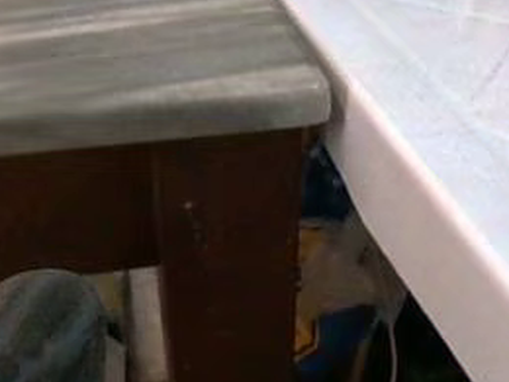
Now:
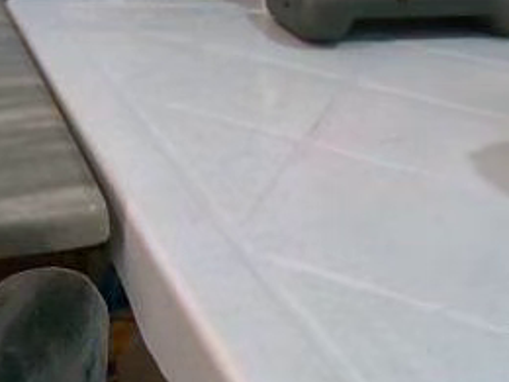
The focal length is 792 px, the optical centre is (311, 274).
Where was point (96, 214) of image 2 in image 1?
[319, 92]
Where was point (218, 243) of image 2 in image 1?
[447, 121]
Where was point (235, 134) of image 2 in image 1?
[452, 20]
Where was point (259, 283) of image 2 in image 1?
[494, 159]
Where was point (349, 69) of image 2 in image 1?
out of view
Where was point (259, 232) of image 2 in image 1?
[488, 111]
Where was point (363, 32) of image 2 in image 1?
out of view
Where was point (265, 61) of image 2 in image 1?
out of view
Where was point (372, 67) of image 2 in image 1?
out of view
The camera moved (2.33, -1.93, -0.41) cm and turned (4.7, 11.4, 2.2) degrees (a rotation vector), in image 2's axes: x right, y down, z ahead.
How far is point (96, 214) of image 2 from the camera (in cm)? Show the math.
Match in image 1: (319, 92)
Lens distortion: small
Without the rotation = (319, 92) rotated by (-4.7, -11.4, -2.2) degrees = (155, 160)
Disparity in x = 155 - 96 = 59 px
Pixels from centre = 155 - 311 = -156 px
Depth = (focal length * move right - pixels from centre * move ahead) / disparity = (792 * 2.33 - (-156) * (-0.41)) / 59 = (1845.36 - 63.96) / 59 = 1781.4 / 59 = 30.2 cm
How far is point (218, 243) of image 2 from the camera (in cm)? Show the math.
Match in image 1: (447, 121)
Lens distortion: small
Without the rotation = (447, 121) rotated by (-4.7, -11.4, -2.2) degrees = (283, 187)
Disparity in x = 283 - 218 = 65 px
Pixels from centre = 283 - 311 = -28 px
Depth = (focal length * move right - pixels from centre * move ahead) / disparity = (792 * 2.33 - (-28) * (-0.41)) / 65 = (1845.36 - 11.48) / 65 = 1833.88 / 65 = 28.2 cm
